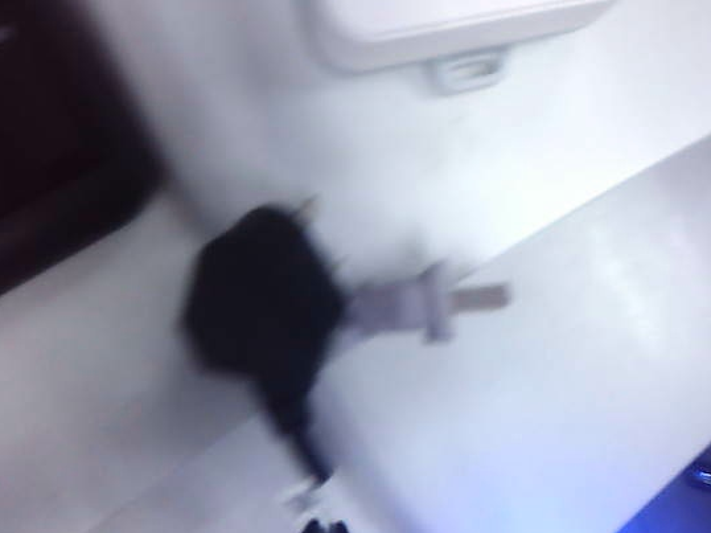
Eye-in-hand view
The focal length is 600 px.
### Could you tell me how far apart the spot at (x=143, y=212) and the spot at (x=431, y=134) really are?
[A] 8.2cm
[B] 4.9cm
A

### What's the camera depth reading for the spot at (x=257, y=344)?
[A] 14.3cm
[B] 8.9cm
A

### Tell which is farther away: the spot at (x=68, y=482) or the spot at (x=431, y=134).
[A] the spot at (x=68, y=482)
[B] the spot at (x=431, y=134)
B

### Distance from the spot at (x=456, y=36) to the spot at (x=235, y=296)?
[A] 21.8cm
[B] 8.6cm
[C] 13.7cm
B

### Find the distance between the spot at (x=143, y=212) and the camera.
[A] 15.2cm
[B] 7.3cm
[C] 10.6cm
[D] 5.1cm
A

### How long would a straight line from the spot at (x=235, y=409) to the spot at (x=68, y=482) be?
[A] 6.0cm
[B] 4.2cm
B

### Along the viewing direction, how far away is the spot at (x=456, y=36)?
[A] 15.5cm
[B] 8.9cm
A

